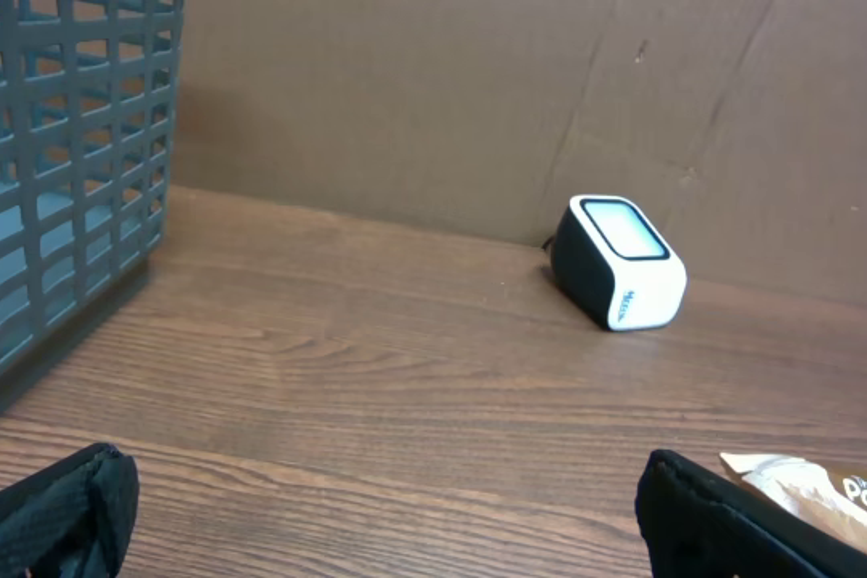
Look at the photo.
From the end effector fingertips to the grey basket near (20, 87) it is 231 millimeters.
In the wrist camera view, aligning the jaws with the snack packet near (830, 495) takes a move of 266 millimeters to the right and 168 millimeters down.
The axial distance from the jaws to the snack packet near (830, 495) is 148 millimeters.
